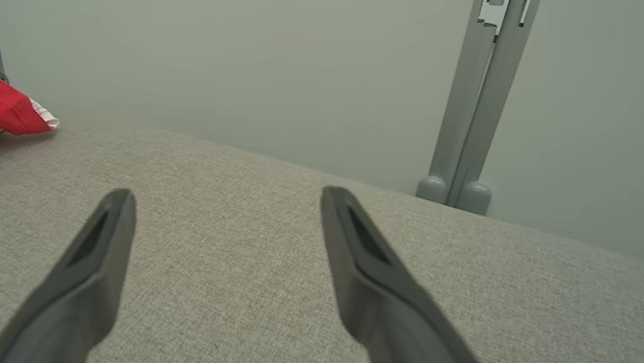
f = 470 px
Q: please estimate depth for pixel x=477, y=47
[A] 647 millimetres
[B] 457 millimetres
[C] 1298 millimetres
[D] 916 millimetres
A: A
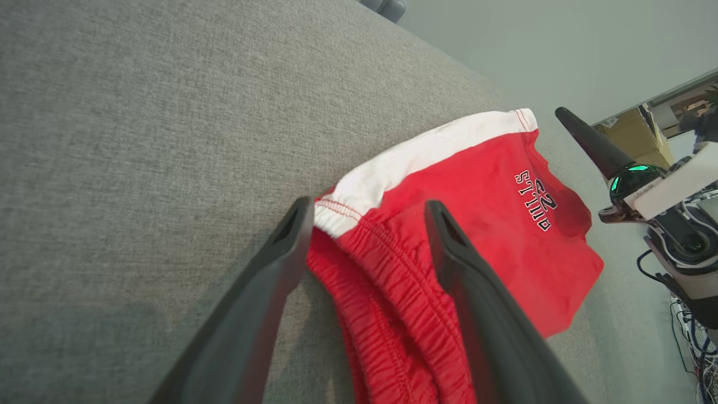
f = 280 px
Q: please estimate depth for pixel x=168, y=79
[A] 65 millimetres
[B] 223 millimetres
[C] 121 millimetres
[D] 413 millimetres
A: C
